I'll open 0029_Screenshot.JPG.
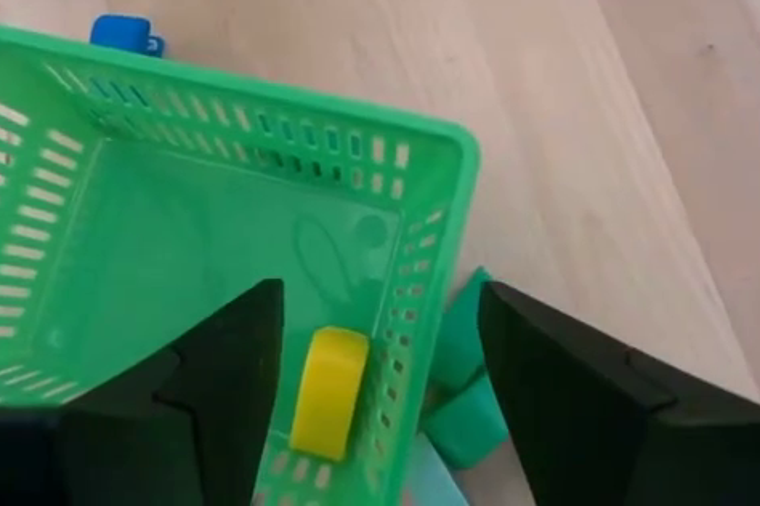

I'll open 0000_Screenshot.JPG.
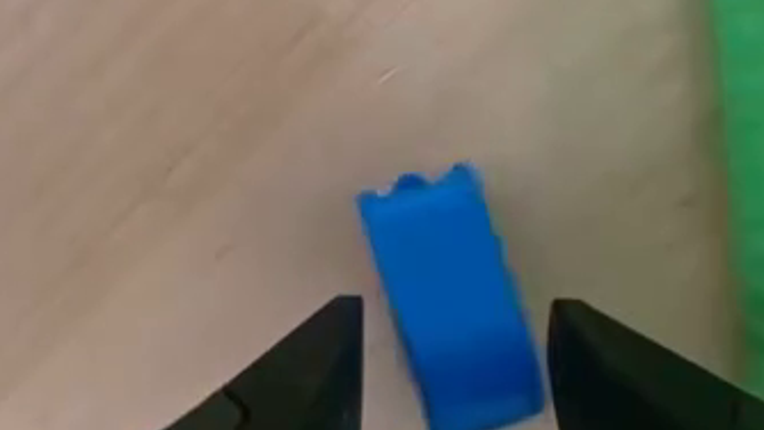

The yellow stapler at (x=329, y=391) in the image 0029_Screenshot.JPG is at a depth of 151 millimetres.
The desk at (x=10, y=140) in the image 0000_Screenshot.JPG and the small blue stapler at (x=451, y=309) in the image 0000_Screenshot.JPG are 69 millimetres apart.
